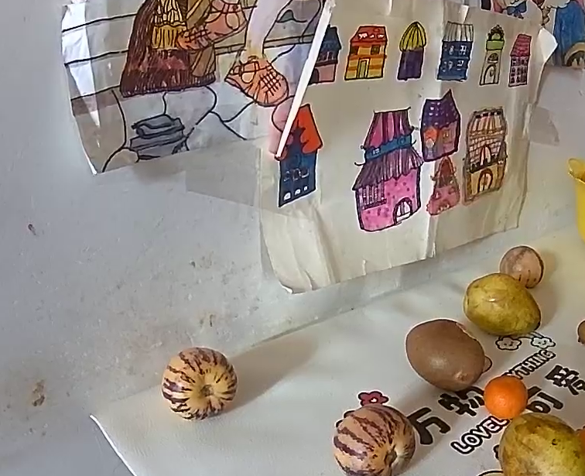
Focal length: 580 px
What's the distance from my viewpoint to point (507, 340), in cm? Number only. 49.1
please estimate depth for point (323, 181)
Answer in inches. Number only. 19.1
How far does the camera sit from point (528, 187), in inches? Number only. 26.6
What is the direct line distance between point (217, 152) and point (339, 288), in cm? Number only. 18.5
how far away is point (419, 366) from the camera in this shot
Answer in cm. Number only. 41.3
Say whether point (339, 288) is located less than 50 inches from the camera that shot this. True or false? true
